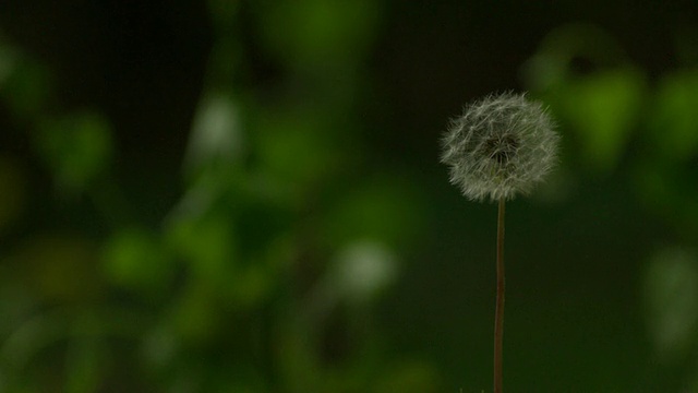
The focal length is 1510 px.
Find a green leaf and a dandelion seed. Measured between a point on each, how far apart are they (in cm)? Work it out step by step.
Green leaf: pixel (604, 114), depth ≈ 78.4 cm
Dandelion seed: pixel (500, 147), depth ≈ 57.3 cm
Gap across the image ≈ 7.9 cm
Depth gap = 78.4 − 57.3 = 21.1 cm
Distance = √(gap across the image² + depth gap²) = √(7.9² + 21.1²) = 22.5 cm
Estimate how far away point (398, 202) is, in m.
1.01
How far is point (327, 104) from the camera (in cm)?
102.6
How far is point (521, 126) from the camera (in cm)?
57.6
